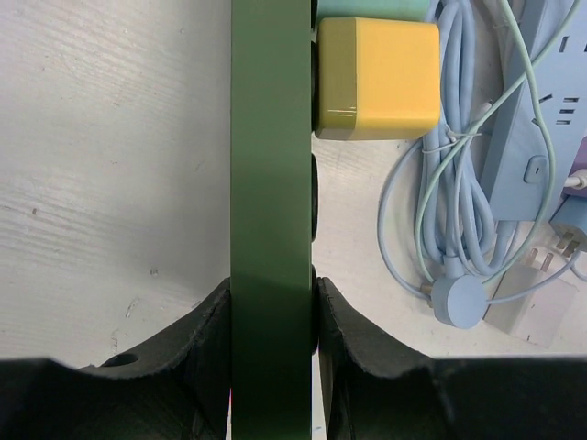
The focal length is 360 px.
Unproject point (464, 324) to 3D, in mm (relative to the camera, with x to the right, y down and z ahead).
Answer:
(109, 67, 235)

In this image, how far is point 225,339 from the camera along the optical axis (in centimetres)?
11.2

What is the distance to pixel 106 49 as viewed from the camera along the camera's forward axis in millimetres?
162

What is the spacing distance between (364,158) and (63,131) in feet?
0.526

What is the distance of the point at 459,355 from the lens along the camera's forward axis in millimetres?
293

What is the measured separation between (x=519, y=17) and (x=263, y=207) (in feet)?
0.637

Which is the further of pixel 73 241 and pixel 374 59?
pixel 73 241

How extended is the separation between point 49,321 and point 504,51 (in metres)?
0.301

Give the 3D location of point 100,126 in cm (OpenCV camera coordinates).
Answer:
(-9.4, -4.6, 16.7)

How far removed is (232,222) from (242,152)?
0.076 ft

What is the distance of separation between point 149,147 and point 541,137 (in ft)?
0.734

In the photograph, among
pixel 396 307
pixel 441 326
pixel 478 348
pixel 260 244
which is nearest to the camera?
pixel 260 244

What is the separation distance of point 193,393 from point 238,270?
1.79 inches

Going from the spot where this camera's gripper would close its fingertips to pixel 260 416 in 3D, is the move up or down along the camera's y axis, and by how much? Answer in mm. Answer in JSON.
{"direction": "down", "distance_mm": 39}

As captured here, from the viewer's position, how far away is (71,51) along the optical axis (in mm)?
157

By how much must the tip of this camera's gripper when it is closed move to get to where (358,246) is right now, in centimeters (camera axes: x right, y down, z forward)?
(4.7, -0.9, 8.6)

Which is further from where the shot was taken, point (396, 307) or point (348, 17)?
point (396, 307)

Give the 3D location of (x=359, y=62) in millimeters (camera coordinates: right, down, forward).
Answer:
(21, -56, 124)

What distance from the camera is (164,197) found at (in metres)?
0.184

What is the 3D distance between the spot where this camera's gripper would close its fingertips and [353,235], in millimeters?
95

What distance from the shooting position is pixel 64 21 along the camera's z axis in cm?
15.4

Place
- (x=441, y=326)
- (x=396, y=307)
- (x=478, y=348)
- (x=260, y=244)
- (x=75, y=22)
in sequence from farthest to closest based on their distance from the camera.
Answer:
1. (x=478, y=348)
2. (x=441, y=326)
3. (x=396, y=307)
4. (x=75, y=22)
5. (x=260, y=244)

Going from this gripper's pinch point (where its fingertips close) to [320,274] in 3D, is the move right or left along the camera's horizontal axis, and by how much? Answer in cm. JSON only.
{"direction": "right", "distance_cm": 2.2}

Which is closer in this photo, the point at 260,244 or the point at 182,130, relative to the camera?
the point at 260,244

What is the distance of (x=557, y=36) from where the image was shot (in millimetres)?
186

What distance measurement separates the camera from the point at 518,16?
0.201 meters

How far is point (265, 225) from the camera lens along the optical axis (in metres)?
0.118
